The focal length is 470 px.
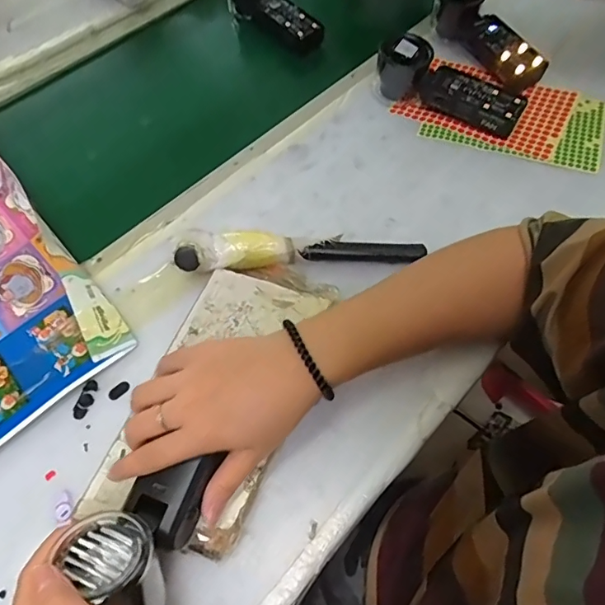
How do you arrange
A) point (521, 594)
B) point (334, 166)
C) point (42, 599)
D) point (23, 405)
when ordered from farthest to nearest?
1. point (334, 166)
2. point (23, 405)
3. point (521, 594)
4. point (42, 599)

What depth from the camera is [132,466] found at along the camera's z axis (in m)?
0.30

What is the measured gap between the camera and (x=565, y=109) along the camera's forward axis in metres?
0.52

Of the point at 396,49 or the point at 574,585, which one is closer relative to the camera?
the point at 574,585

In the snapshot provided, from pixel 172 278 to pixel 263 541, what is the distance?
0.24m

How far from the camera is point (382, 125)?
0.54 metres

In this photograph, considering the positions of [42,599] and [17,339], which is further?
[17,339]

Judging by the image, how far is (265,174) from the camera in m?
0.50

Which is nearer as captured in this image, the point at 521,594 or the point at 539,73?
the point at 521,594

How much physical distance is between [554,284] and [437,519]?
0.882ft

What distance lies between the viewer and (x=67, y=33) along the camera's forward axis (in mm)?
670

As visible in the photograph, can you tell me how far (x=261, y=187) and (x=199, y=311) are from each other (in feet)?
0.56

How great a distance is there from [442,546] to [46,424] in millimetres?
364

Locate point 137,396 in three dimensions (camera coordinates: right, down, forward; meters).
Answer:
(-0.109, 0.062, 0.313)

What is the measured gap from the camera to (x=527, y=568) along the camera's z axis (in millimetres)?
264

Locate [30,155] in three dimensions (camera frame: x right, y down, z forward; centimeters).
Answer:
(-31.4, -16.9, 54.3)

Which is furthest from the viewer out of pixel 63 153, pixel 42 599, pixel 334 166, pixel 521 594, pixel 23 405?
pixel 63 153

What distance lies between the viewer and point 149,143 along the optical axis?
590 mm

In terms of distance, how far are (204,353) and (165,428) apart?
0.171ft

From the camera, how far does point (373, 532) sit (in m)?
0.48

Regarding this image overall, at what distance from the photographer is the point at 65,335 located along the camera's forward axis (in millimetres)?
414

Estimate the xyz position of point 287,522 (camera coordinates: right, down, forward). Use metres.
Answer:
(-0.011, 0.156, 0.334)

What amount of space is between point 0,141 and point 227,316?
14.62 inches
